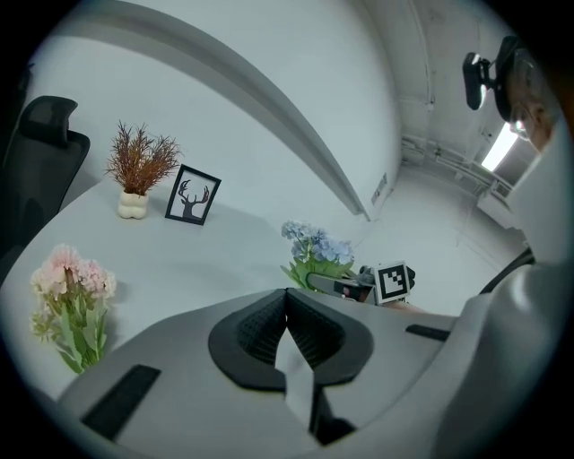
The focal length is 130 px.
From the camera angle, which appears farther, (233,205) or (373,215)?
(373,215)

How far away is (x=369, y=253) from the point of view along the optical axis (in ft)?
7.97

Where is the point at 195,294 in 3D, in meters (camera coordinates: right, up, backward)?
(-0.197, -0.149, -0.245)

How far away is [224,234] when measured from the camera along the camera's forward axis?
0.54 meters

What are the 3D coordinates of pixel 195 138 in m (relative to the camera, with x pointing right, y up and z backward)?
(-0.457, 0.446, -0.537)

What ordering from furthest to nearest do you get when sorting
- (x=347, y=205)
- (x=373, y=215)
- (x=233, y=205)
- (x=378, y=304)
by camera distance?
(x=373, y=215) > (x=347, y=205) > (x=233, y=205) > (x=378, y=304)

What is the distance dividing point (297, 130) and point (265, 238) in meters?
0.78

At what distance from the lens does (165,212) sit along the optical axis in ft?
1.38

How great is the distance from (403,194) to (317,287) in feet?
10.48

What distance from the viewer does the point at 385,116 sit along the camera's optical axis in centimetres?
113.7

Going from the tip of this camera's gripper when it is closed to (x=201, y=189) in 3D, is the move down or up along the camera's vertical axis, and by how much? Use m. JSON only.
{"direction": "up", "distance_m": 0.188}

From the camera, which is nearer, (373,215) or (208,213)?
(208,213)

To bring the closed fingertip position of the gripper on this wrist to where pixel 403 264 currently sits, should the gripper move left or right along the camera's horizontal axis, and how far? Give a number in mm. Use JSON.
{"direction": "right", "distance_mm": 194}

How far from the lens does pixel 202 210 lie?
47.5 centimetres

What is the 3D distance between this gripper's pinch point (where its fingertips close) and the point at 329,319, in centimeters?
4.9

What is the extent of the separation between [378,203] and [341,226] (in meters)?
1.01

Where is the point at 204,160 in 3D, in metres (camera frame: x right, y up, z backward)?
(-0.438, 0.354, -0.623)

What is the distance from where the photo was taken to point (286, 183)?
103.9cm

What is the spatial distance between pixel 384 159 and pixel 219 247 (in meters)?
2.29

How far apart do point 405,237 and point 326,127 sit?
2.54 meters

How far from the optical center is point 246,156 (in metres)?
0.75

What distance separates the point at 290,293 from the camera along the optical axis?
3.84 inches

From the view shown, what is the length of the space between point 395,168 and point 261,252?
2.96 m

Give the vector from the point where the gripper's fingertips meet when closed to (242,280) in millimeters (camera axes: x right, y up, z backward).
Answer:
(-135, -104, -259)

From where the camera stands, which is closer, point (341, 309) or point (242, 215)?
point (341, 309)

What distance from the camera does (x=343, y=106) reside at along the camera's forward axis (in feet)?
2.51

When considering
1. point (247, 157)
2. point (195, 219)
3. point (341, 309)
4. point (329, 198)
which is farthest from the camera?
point (329, 198)
